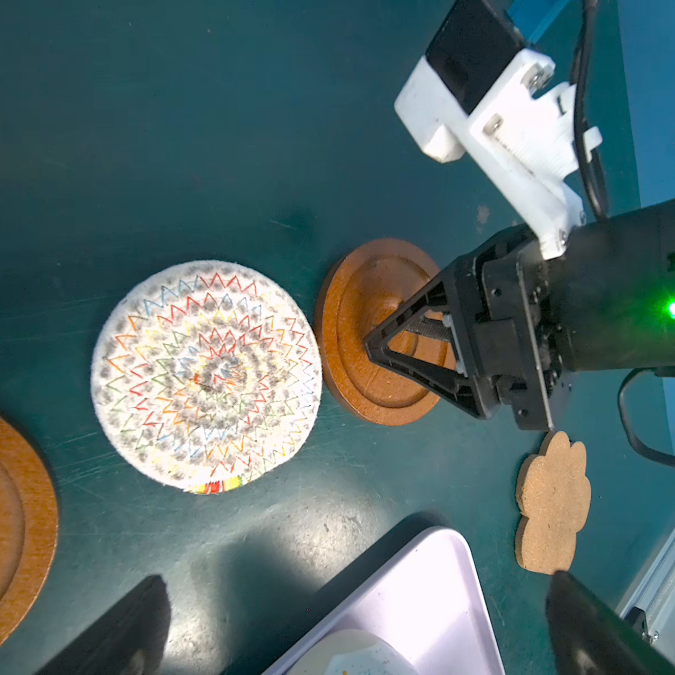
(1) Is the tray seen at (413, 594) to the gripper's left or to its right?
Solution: right
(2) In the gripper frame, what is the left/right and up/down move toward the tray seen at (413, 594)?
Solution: 41 mm to the right / 152 mm down
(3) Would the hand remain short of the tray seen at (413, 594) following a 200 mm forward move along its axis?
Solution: no
